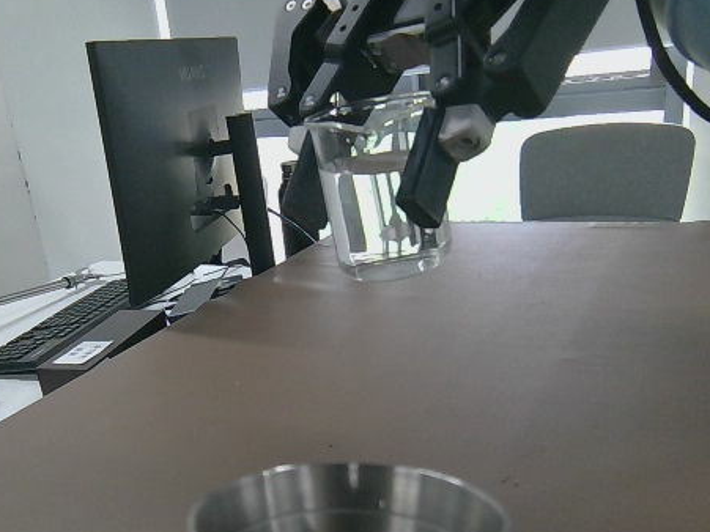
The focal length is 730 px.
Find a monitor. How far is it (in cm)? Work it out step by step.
Position in the image: (178, 147)
Edge pixels: (161, 40), (200, 263)
Span in the image = √((200 − 161)² + (263 − 40)²) = 226 px
True span ≈ 31.2 cm
Distance from the camera = focal length × true span / span in the image = 730 × 31.2 / 226 = 100.8 cm
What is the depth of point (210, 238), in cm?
115.1
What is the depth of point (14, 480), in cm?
62.6
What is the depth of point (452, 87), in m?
0.24
